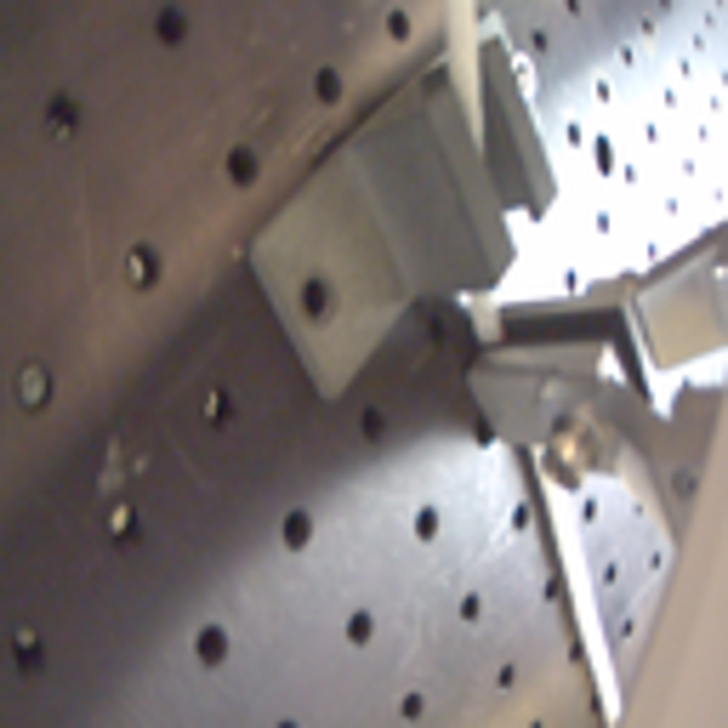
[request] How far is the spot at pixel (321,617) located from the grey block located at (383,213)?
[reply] 6.6 cm
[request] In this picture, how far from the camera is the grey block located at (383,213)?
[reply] 12.5 cm
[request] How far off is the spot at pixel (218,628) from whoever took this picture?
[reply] 11.3 cm
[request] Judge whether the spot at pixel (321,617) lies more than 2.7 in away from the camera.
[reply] yes
